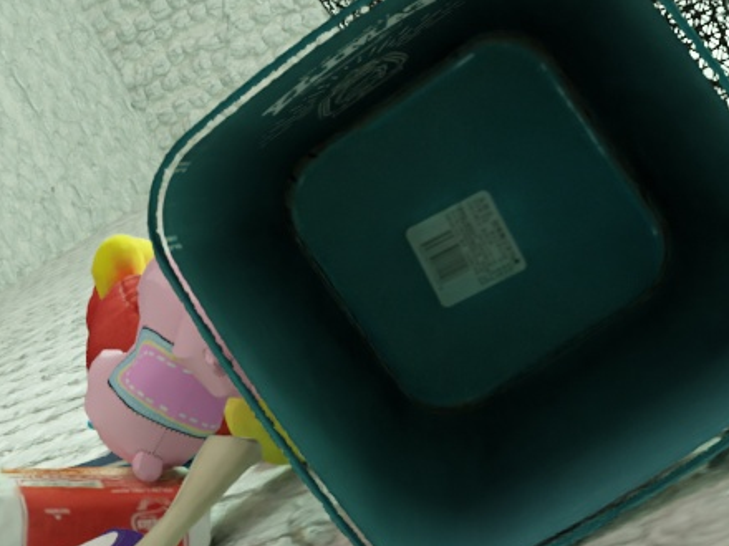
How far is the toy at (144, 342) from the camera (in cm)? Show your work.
Endpoints: (106, 239), (196, 438)
Physical span ≈ 13.8 cm
Span in pixels = √((196 − 106)² + (438 − 239)²) = 218 px
Focal length ≈ 1520 px
Depth = focal length × physical span / span in pixels = 1520 × 13.8 / 218 = 96.2 cm
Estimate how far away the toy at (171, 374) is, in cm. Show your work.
Endpoints: (101, 247), (219, 435)
Physical span ≈ 10.9 cm
Span in pixels = √((219 − 101)² + (435 − 247)²) = 222 px
Depth = focal length × physical span / span in pixels = 1520 × 10.9 / 222 = 74.6 cm
